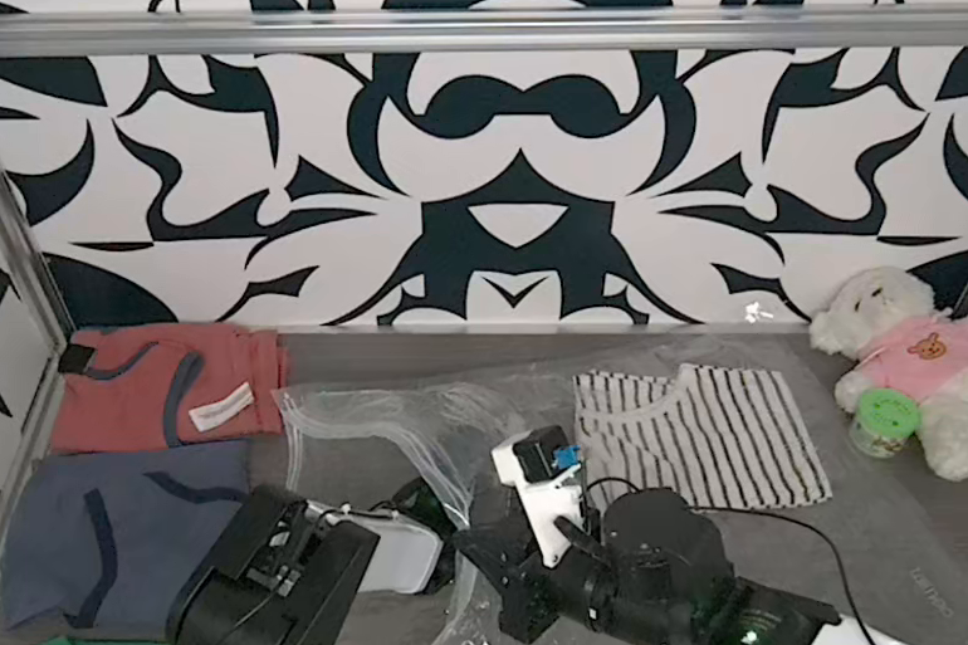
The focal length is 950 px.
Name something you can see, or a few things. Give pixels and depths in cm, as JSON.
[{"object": "blue tank top", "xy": [97, 542], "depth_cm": 99.8}, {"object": "red tank top", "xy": [181, 385], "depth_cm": 111.7}, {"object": "green lidded small tub", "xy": [883, 425], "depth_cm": 107.6}, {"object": "white teddy bear pink shirt", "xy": [957, 376], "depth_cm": 107.7}]
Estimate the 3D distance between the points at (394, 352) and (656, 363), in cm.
32.9
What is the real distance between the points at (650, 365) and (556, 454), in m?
0.562
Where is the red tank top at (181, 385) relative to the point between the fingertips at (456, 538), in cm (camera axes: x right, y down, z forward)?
-33.0, -13.7, 36.8
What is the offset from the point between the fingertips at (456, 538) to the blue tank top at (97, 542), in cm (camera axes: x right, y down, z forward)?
-38.1, 3.3, 24.9
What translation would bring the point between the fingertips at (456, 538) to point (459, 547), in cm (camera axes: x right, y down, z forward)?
0.2, 0.6, -0.5
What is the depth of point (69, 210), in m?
1.116
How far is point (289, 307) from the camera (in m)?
1.236
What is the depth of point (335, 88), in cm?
100.3
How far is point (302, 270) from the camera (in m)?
1.193
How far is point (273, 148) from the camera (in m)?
1.063
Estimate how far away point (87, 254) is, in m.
1.173
